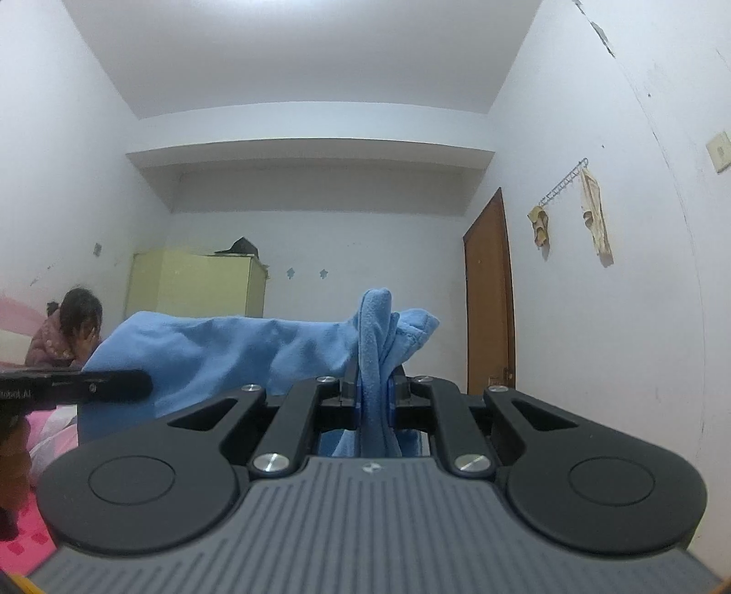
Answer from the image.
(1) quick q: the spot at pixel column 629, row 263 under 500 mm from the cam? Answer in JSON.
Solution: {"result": false}
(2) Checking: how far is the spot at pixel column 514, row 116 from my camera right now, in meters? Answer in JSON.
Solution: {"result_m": 1.75}
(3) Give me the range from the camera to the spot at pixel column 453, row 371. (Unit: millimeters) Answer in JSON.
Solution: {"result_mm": 2613}
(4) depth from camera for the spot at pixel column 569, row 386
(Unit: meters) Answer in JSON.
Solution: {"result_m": 1.20}
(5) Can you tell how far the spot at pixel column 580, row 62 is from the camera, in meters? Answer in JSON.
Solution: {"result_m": 0.99}
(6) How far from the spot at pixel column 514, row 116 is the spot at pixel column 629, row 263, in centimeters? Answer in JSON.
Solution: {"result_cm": 129}
